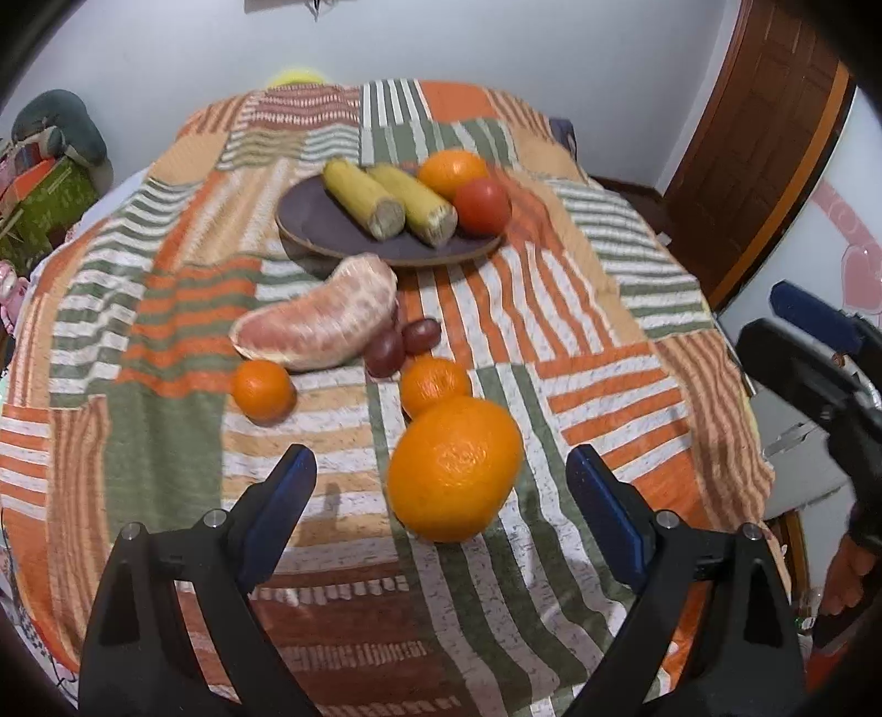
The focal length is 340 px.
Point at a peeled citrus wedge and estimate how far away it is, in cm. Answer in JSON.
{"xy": [323, 326], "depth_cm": 17.8}
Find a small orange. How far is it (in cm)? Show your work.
Pixel: (436, 385)
Opposite edges: (399, 394), (463, 368)
Apparent size = sqrt((463 - 399)^2 + (394 - 368)^2) = 69 px
Real size: about 3.5 cm
Depth = focal length * real size / apparent size = 340 * 3.5 / 69 = 17.2 cm
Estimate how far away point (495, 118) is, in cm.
42.8
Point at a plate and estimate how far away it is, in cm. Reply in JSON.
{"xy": [309, 221], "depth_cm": 24.5}
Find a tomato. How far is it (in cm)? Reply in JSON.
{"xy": [483, 205], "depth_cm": 24.4}
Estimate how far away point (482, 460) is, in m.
0.115
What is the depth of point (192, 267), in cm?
20.9
